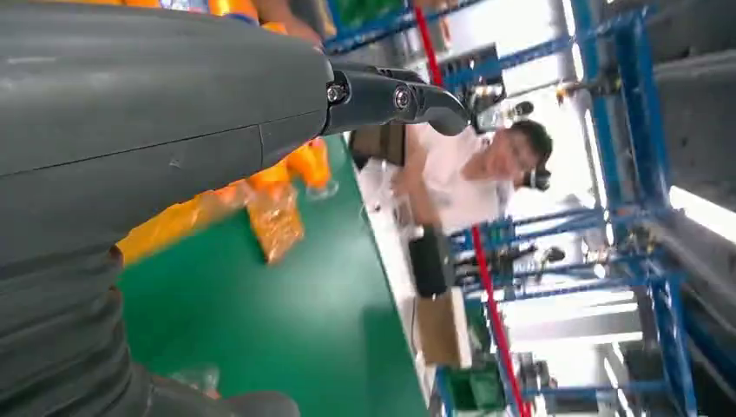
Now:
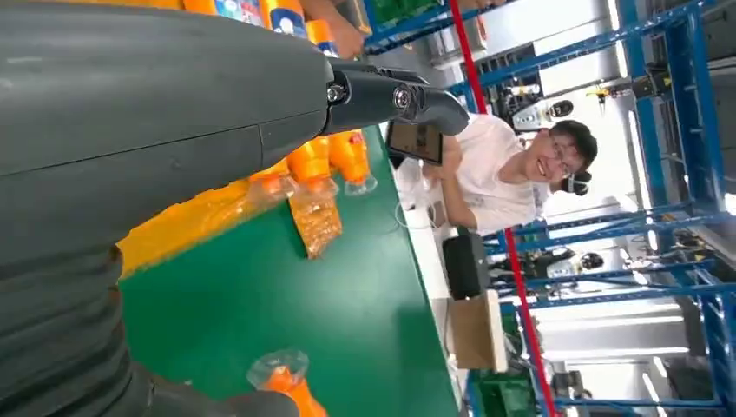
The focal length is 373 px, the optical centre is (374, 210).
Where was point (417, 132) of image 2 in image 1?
[379, 135]
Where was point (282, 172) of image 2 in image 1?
hidden
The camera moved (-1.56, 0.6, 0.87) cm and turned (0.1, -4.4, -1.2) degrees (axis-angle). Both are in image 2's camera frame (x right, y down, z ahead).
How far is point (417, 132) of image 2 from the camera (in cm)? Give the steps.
In image 1: (379, 135)
Lens distortion: small
Without the rotation = (379, 135) rotated by (-0.1, 4.4, 1.2) degrees = (409, 136)
Shift in x = 409 - 417 = -8 px, too small to triangulate
Depth by eye: about 85.2 cm
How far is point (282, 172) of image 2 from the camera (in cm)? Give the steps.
In image 1: hidden, so can't triangulate
Depth by eye: about 43.0 cm
